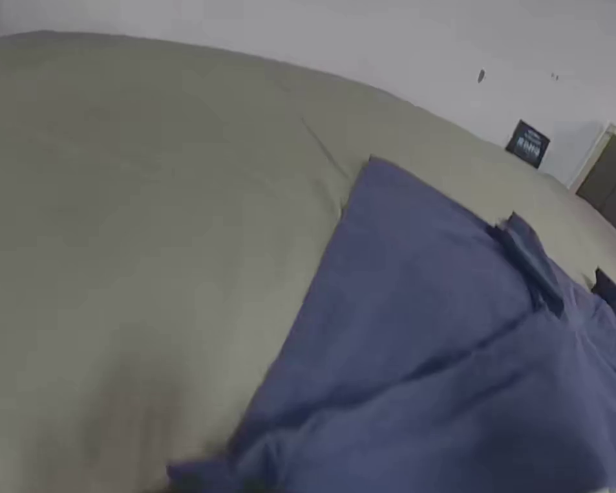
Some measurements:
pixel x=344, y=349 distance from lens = 24.0 cm.
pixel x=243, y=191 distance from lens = 33.9 cm.
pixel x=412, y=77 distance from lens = 108.1 cm.
